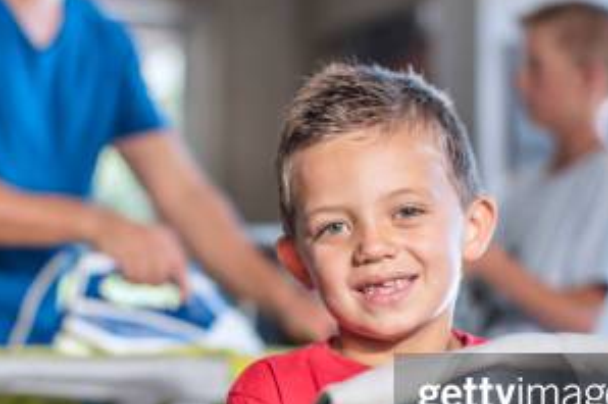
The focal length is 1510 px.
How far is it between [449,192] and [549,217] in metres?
1.27

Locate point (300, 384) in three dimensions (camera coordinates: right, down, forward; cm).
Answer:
(0, 12, 100)

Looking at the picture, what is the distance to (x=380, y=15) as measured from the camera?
5.24 metres

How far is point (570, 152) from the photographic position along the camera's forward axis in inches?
91.5

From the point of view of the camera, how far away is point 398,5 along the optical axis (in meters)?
5.15

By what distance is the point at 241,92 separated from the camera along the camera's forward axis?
558 centimetres

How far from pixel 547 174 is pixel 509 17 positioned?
6.04ft

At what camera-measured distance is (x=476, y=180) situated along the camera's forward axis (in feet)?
3.56

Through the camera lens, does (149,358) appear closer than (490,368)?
No

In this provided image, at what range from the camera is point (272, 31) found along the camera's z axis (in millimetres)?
5645

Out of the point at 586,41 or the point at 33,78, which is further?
the point at 586,41

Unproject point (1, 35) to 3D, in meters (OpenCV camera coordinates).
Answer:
(-0.36, -0.20, 1.82)

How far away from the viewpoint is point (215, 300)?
6.08 feet

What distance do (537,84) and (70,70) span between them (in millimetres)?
802

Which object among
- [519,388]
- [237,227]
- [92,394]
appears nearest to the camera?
[519,388]

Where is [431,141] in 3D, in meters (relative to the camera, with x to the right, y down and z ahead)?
(0.09, -0.04, 1.02)

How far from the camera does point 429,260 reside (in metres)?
0.99

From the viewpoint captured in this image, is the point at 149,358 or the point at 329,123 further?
the point at 149,358

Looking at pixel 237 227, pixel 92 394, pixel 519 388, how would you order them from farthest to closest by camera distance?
pixel 237 227 → pixel 92 394 → pixel 519 388

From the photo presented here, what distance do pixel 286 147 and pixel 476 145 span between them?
3.23 m

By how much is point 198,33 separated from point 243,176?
0.55 meters

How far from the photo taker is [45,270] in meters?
1.83

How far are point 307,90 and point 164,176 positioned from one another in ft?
3.25
